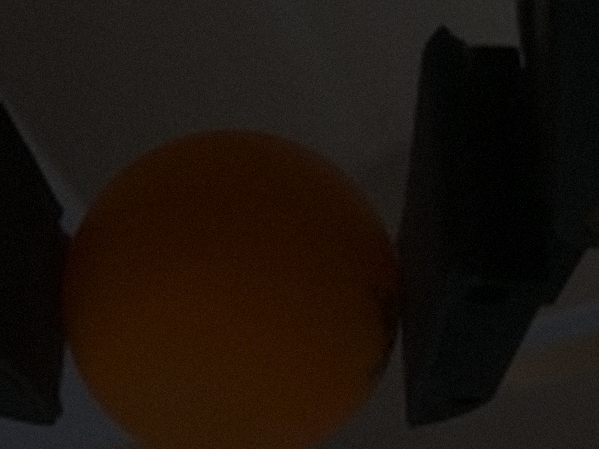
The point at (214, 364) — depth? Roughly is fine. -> 4in
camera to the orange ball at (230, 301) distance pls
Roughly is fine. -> 4in
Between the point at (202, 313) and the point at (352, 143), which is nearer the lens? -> the point at (202, 313)
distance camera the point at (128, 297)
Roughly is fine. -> 4in
